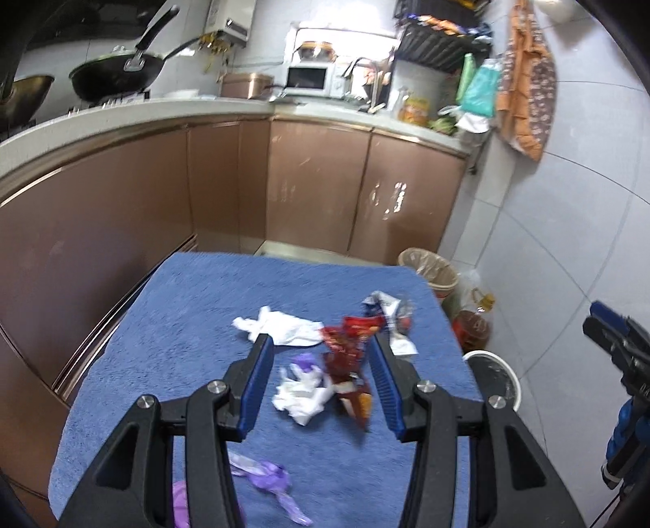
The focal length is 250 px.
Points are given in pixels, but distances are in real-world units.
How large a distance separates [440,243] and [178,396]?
4.145 feet

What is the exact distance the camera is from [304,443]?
0.240 meters

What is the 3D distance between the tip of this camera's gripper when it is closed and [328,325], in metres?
0.273

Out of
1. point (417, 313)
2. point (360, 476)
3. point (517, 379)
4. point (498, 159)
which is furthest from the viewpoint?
point (498, 159)

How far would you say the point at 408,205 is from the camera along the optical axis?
1.106 meters

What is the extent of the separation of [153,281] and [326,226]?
3.072 feet

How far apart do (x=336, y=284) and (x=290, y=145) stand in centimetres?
83.9

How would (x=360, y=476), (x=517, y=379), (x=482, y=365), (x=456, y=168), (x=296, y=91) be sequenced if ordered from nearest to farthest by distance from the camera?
(x=360, y=476) → (x=517, y=379) → (x=482, y=365) → (x=456, y=168) → (x=296, y=91)

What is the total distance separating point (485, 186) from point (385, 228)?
534 mm

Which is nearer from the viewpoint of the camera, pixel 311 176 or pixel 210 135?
pixel 210 135

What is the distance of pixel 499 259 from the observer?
825mm

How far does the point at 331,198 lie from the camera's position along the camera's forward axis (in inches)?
45.46

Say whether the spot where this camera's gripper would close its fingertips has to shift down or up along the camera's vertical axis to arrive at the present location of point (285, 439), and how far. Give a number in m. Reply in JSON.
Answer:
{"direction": "down", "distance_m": 0.157}

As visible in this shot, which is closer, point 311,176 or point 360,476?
point 360,476

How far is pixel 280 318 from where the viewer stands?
1.183 feet

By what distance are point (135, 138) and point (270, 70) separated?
4.620 ft

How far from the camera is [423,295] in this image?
493 millimetres

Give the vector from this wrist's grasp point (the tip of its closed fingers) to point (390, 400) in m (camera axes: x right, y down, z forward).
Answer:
(0.025, 0.011, -0.051)

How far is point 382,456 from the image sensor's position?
0.760 ft

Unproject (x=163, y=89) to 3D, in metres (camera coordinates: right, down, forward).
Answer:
(-0.781, -0.909, 0.781)

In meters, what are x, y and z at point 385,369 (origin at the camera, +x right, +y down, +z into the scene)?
(0.025, 0.038, 0.091)

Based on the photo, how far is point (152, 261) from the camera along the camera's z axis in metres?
0.497

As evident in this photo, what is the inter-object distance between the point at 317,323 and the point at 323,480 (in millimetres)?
237

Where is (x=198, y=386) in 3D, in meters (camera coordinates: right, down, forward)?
(-0.162, 0.148, 0.275)

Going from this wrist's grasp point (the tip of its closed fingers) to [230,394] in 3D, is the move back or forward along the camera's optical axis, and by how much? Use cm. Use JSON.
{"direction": "back", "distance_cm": 5.7}

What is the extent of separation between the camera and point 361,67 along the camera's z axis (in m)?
1.148

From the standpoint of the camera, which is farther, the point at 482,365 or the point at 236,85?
the point at 236,85
